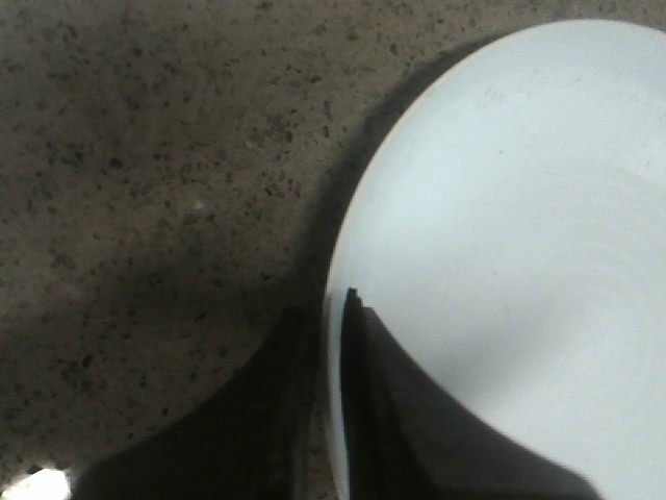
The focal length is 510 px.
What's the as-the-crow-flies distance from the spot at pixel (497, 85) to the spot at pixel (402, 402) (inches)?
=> 4.2
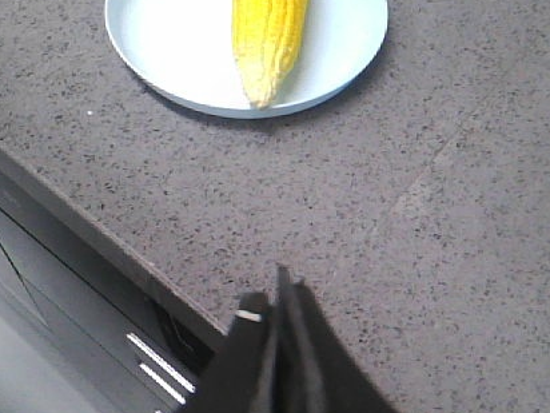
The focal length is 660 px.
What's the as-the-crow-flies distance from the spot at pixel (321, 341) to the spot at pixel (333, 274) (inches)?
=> 9.8
